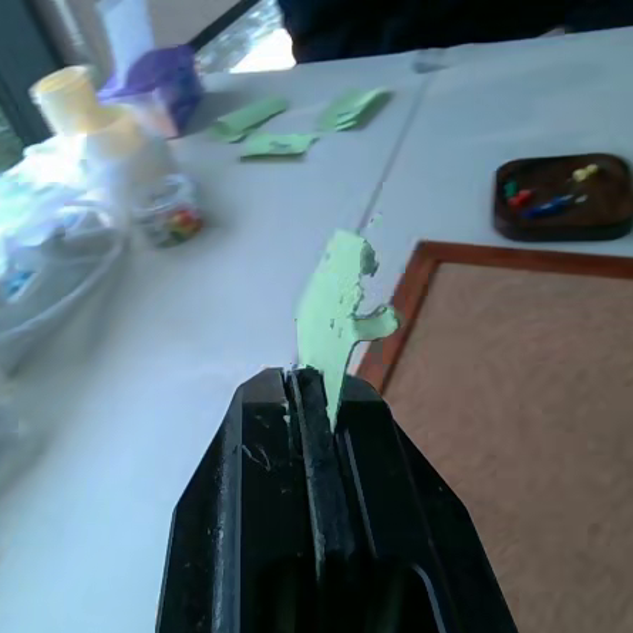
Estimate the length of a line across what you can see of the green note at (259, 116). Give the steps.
Real span ≈ 8.7 cm
Edges: (215, 135), (286, 105)
Span in the image = √((286 - 215)² + (135 - 105)²) = 77 px
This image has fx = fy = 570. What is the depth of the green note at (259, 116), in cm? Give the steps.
Distance = focal length · real span / span in the image = 570 · 8.7 / 77 = 64.4 cm
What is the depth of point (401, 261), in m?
0.398
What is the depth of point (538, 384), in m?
0.290
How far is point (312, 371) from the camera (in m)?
0.085
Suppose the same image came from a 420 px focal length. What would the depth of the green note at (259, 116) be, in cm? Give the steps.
Distance = focal length · real span / span in the image = 420 · 8.7 / 77 = 47.5 cm
